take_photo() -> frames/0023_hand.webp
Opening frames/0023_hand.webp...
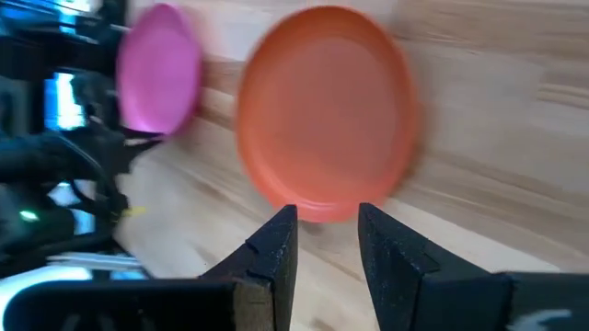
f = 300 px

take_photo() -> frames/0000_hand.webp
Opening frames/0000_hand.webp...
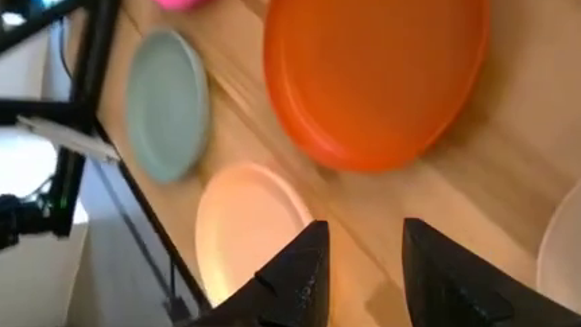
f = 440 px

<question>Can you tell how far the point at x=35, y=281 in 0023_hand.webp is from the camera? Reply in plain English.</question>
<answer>The distance from the camera to the point at x=35, y=281 in 0023_hand.webp is 542 millimetres.</answer>
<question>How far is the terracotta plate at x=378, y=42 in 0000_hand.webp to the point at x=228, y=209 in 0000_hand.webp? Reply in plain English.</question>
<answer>The estimated distance from the point at x=228, y=209 in 0000_hand.webp to the terracotta plate at x=378, y=42 in 0000_hand.webp is 252 millimetres.</answer>
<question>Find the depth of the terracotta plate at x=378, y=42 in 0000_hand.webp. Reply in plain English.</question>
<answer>Relative to the camera, the terracotta plate at x=378, y=42 in 0000_hand.webp sits at a depth of 323 millimetres.</answer>
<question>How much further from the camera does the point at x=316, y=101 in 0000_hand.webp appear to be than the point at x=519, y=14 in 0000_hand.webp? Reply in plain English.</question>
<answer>Taking the point at x=519, y=14 in 0000_hand.webp as the reference, the point at x=316, y=101 in 0000_hand.webp is farther away by 108 millimetres.</answer>
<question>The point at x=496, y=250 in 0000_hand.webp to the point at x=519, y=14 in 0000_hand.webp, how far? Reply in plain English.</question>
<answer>The vector from the point at x=496, y=250 in 0000_hand.webp to the point at x=519, y=14 in 0000_hand.webp has a length of 150 millimetres.</answer>
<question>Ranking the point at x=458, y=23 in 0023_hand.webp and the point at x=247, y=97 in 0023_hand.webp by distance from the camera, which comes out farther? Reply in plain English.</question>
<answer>From the camera's viewpoint, the farther of the point at x=458, y=23 in 0023_hand.webp and the point at x=247, y=97 in 0023_hand.webp is the point at x=247, y=97 in 0023_hand.webp.</answer>
